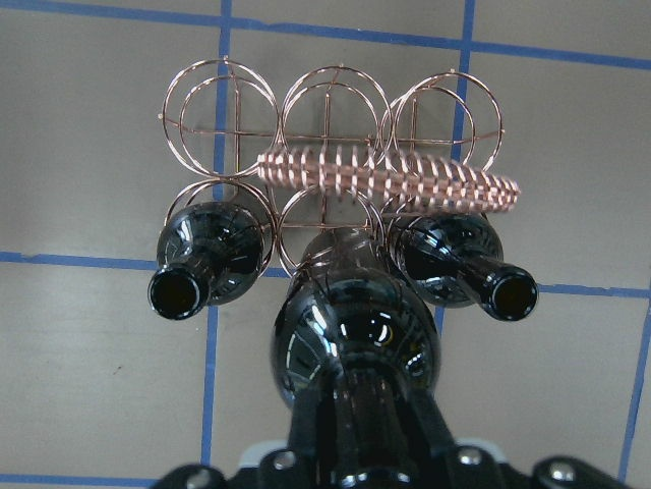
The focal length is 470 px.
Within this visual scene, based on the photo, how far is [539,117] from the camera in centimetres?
48.2

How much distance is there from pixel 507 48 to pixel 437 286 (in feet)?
0.95

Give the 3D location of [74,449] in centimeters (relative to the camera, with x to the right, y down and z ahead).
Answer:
(-27.3, 22.1, 49.6)

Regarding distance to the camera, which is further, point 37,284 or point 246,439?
point 246,439

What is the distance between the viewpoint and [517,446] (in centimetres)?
52.9

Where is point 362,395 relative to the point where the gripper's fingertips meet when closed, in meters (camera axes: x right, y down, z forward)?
(-0.001, -0.013, -0.016)

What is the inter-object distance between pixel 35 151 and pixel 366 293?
0.41 metres

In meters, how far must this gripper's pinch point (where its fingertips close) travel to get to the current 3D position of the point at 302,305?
0.06

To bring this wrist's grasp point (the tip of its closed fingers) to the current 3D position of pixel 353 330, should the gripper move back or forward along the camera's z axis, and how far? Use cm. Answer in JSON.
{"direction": "forward", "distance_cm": 2.2}

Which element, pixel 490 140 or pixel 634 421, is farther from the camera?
pixel 634 421

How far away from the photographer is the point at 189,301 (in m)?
0.23

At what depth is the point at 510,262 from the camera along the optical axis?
19.70 inches

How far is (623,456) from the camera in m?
0.54

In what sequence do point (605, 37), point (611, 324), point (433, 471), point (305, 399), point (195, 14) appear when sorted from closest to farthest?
1. point (433, 471)
2. point (305, 399)
3. point (195, 14)
4. point (605, 37)
5. point (611, 324)

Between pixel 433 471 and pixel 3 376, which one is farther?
pixel 3 376

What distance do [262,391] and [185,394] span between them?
0.266 feet

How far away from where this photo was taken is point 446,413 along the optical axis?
1.700 ft

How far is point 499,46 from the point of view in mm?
470

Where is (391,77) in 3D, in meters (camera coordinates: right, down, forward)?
(0.059, -0.162, 0.466)

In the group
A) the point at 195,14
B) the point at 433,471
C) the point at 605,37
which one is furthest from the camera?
the point at 605,37

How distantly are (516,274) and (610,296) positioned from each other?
35.3 centimetres

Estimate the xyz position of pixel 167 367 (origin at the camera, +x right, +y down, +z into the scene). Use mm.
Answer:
(-172, 132, 491)

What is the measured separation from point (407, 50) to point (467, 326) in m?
0.29

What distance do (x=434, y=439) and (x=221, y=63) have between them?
1.380 feet

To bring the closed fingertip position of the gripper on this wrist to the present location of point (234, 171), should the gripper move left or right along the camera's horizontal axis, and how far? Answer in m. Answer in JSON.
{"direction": "left", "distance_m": 0.108}

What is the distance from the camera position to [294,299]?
0.683 feet

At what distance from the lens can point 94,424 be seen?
494 millimetres
